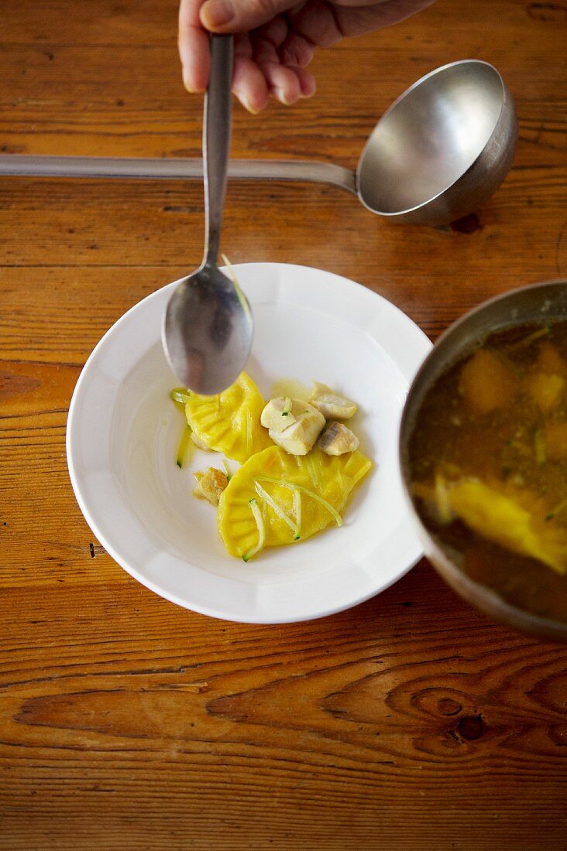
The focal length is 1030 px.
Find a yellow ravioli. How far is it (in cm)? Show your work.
Location: (286, 498)
Edge pixels: (219, 525), (369, 460)
Size in pixels = sqrt((369 - 219)**2 + (525 - 460)**2) = 163 px
Real size ~ 9.1 cm
Distance from the camera = focal length * real size / size in pixels = 1030 * 9.1 / 163 = 57.5 cm
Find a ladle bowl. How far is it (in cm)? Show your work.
Location: (440, 146)
Edge pixels: (379, 213), (501, 78)
Size in pixels = sqrt((501 - 379)**2 + (213 - 78)**2) = 182 px
Real size ~ 11.6 cm
Distance from the camera = focal length * real size / size in pixels = 1030 * 11.6 / 182 = 65.6 cm
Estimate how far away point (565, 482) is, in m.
0.45
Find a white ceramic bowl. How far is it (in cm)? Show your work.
Location: (187, 524)
Edge pixels: (108, 550), (420, 330)
Size in pixels = sqrt((420 - 108)**2 + (550 - 330)**2) = 382 px
Real size ~ 21.4 cm
Distance from the camera = focal length * real size / size in pixels = 1030 * 21.4 / 382 = 57.7 cm
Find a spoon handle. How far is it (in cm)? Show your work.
Location: (217, 142)
Edge pixels: (210, 263), (221, 36)
Size in pixels = sqrt((221 - 210)**2 + (263 - 36)**2) = 227 px
Real size ~ 11.8 cm
Distance from the camera = focal length * real size / size in pixels = 1030 * 11.8 / 227 = 53.5 cm
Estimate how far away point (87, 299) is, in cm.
64.3
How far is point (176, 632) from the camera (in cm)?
56.1
